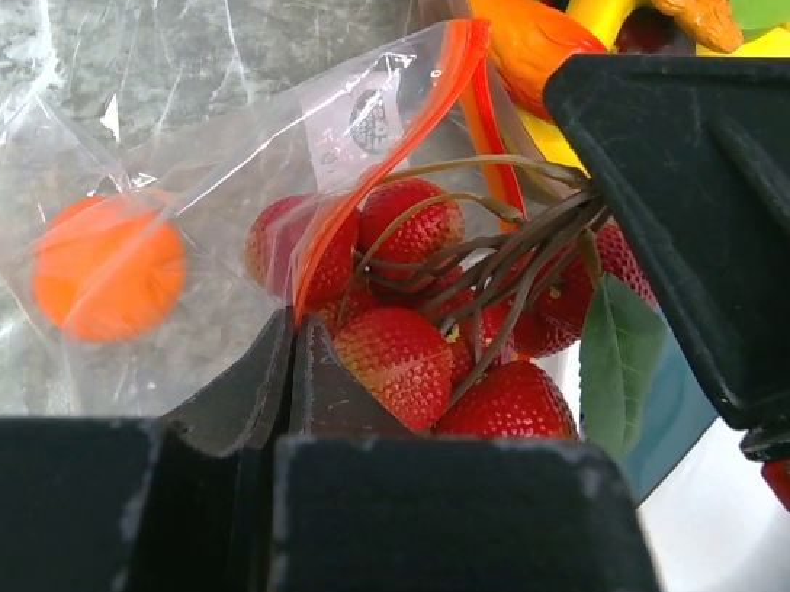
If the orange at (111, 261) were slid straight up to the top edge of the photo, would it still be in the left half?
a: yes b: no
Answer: a: yes
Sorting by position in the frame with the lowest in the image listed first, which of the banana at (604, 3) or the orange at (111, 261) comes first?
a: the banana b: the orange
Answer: b: the orange
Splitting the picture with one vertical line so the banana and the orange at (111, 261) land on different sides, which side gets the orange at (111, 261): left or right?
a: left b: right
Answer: a: left
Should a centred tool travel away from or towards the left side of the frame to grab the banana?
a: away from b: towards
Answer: a: away from
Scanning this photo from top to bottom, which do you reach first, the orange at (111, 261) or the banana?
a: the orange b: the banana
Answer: b: the banana
